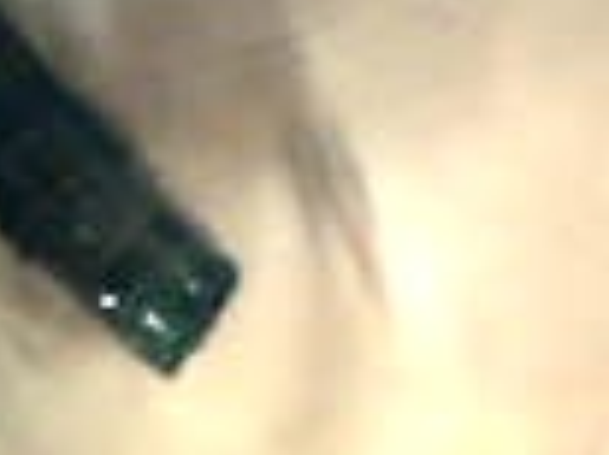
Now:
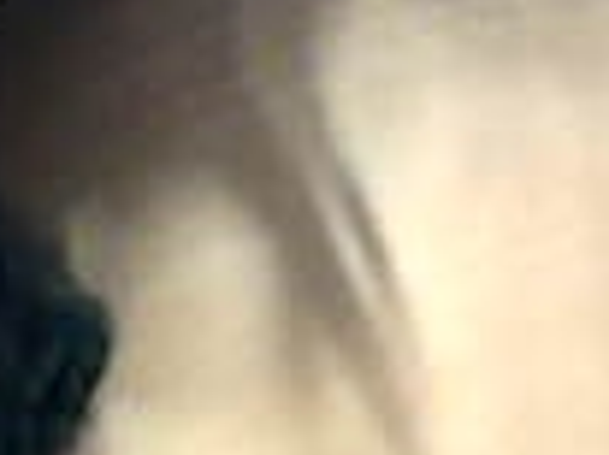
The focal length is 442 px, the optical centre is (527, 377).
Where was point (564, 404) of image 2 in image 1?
[496, 330]
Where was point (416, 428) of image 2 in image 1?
[402, 334]
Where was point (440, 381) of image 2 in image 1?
[417, 307]
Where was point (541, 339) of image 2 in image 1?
[478, 286]
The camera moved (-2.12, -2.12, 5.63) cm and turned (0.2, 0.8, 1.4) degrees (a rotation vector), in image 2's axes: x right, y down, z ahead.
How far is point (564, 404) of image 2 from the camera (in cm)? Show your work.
Match in image 1: (496, 330)
Lens distortion: small
With the camera's turn undone = (496, 330) rotated by (-0.2, -0.8, -1.4) degrees = (489, 332)
Parallax in x = 489 − 564 = -75 px
Pixels from centre = 489 − 527 = -38 px
Depth = (focal length × move right − pixels from centre × move ahead) / parallax = (442 × (-2.12) − (-38) × 5.63) / (-75) = (-937.04 − (-213.94)) / (-75) = -723.1 / (-75) = 9.6 cm
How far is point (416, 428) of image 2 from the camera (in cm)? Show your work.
Match in image 1: (402, 334)
Lens distortion: small
With the camera's turn undone = (402, 334) rotated by (-0.2, -0.8, -1.4) degrees = (394, 339)
Parallax in y = 339 − 428 = -89 px
Pixels from centre = 339 − 377 = -38 px
Depth = (focal length × move down − pixels from centre × move ahead) / parallax = (442 × (-2.12) − (-38) × 5.63) / (-89) = (-937.04 − (-213.94)) / (-89) = -723.1 / (-89) = 8.1 cm
